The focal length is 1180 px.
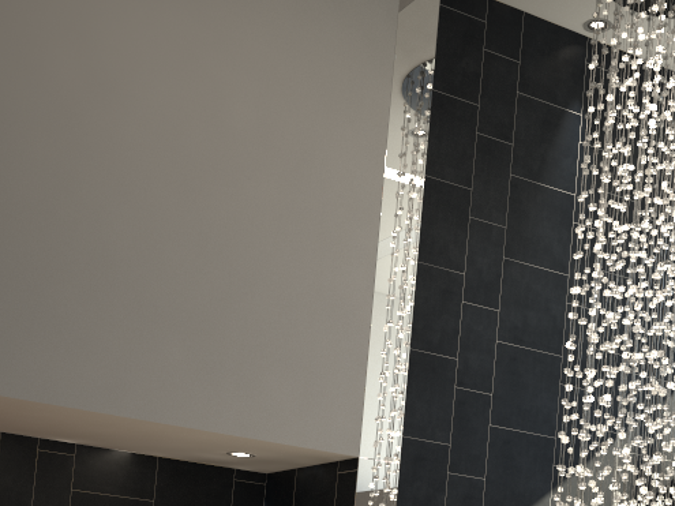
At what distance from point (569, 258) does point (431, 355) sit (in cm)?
135

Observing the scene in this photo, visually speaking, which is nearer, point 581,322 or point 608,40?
point 581,322

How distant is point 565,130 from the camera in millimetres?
8570

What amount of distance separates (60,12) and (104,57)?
0.32 meters

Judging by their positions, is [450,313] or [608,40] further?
[608,40]

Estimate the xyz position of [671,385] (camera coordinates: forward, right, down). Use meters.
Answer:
(6.59, 1.84, 0.72)

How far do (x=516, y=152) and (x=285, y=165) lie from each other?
1748 mm

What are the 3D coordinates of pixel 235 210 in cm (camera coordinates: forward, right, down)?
(717, -60, -23)

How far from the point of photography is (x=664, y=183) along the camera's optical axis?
7378mm

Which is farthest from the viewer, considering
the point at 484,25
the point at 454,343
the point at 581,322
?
the point at 484,25

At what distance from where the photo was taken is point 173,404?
6678 mm

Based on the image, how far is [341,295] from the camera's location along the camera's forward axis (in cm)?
740

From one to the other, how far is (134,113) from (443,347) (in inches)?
93.4

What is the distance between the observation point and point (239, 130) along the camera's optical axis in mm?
7308

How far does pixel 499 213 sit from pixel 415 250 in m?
0.73

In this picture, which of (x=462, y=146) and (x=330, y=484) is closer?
(x=330, y=484)

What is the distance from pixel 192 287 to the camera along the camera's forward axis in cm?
692

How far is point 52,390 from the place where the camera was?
20.8ft

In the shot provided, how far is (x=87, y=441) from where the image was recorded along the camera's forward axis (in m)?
7.51

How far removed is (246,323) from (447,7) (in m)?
2.60

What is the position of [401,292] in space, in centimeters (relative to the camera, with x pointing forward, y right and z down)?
(762, 40, 25)

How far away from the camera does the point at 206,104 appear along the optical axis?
285 inches

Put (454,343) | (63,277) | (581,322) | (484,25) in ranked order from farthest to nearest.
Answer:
1. (484,25)
2. (454,343)
3. (581,322)
4. (63,277)
